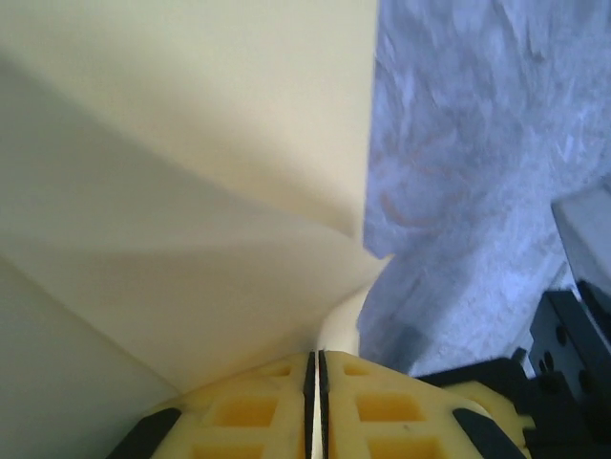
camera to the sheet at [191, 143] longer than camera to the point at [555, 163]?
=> Nope.
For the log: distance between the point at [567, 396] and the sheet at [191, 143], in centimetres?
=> Approximately 12.0 cm.
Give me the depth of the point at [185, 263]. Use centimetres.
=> Approximately 6.1 cm.
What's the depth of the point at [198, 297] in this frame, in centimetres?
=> Approximately 6.5 cm.
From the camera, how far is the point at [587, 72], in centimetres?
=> Approximately 25.3 cm.
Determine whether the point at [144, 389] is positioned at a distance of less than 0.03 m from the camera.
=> Nope.
